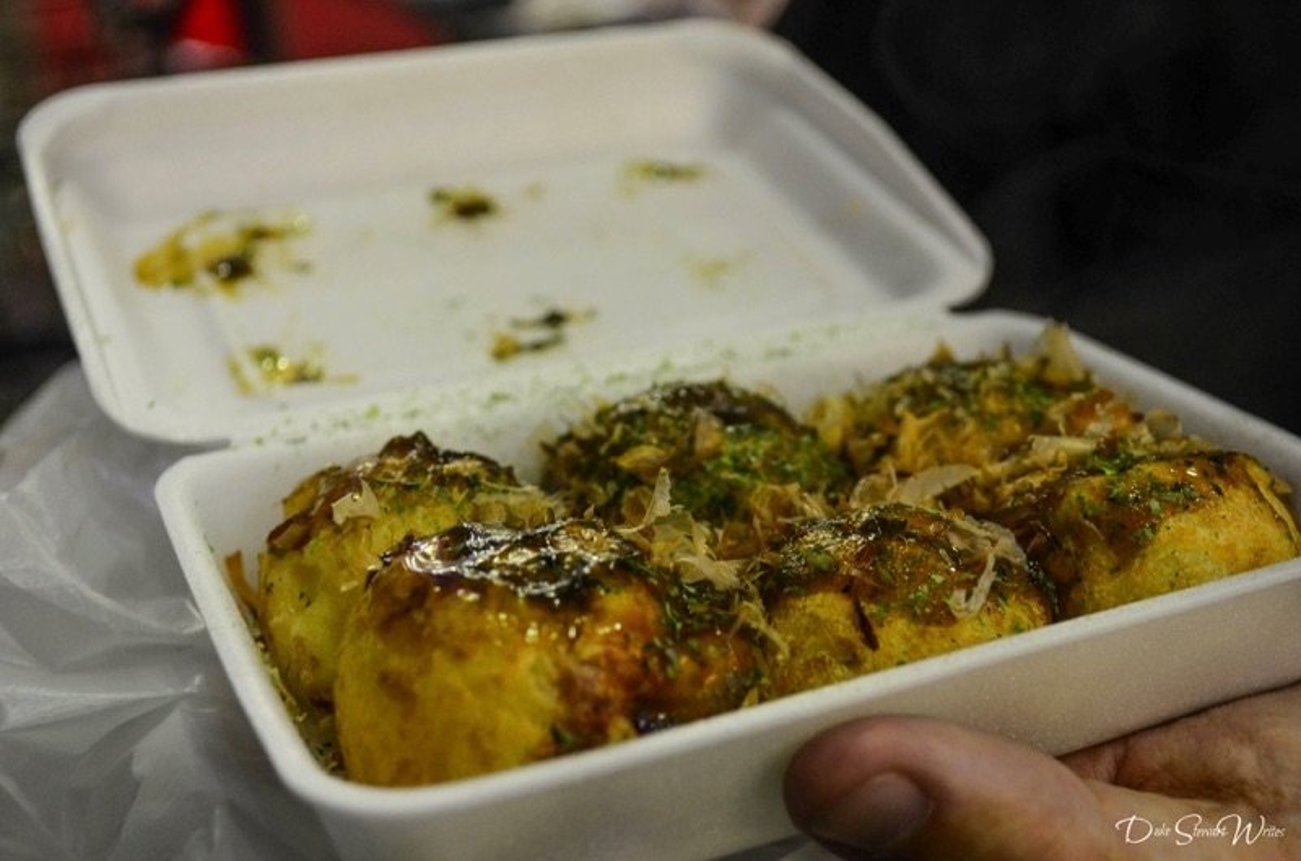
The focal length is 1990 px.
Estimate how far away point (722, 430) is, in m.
0.29
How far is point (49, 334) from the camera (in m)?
0.43
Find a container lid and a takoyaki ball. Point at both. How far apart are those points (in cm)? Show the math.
Container lid: at (469, 215), depth ≈ 39.7 cm
Takoyaki ball: at (524, 651), depth ≈ 22.7 cm
Offset in the image plane ≈ 7.1 cm
Depth offset = 39.7 - 22.7 = 17.0 cm
Straight-line distance = sqrt(offset in the image plane^2 + depth offset^2) = sqrt(7.1^2 + 17.0^2) = 18.4 cm
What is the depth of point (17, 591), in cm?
28.2
